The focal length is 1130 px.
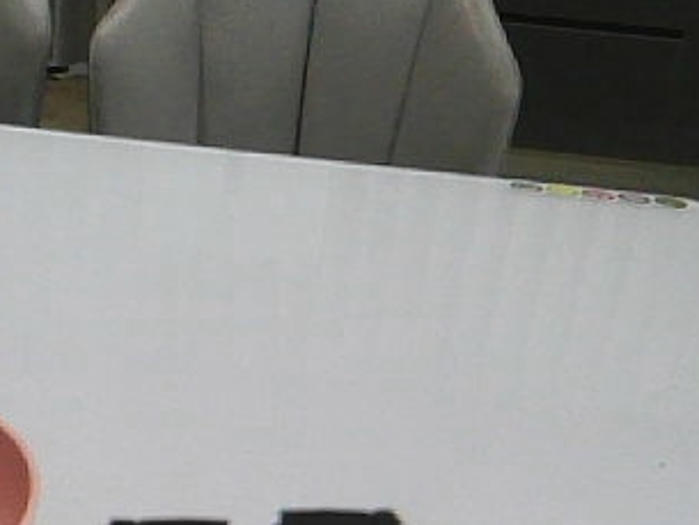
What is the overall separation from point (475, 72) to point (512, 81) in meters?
0.038

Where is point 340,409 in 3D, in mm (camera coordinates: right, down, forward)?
(-4, 70, 539)

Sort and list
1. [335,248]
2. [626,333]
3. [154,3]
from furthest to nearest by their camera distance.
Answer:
[154,3], [335,248], [626,333]

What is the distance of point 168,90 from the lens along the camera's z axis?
122.1 centimetres

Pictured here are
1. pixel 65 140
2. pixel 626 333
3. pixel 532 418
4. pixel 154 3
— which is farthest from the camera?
pixel 154 3

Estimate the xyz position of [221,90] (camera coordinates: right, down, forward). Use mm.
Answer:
(-144, -193, 1260)

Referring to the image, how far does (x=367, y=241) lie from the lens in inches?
29.33

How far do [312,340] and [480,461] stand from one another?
0.127 m

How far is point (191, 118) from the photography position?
1250mm

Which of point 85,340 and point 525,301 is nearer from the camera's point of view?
point 85,340

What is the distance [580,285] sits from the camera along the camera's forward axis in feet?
2.361

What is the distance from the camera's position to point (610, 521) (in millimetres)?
483

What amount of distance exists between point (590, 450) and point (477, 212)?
1.025ft

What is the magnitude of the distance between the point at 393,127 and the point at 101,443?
0.823 m

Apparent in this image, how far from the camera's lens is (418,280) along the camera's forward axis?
2.279 ft

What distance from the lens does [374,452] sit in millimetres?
507

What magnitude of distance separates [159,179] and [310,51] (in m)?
0.519

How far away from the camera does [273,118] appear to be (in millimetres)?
1282

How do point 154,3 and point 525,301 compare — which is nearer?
point 525,301

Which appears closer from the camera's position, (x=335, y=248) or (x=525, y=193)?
(x=335, y=248)

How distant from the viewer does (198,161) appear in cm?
84.9

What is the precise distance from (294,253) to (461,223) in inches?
5.70

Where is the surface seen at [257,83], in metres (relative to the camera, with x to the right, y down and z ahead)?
(-0.103, -0.201, 1.270)
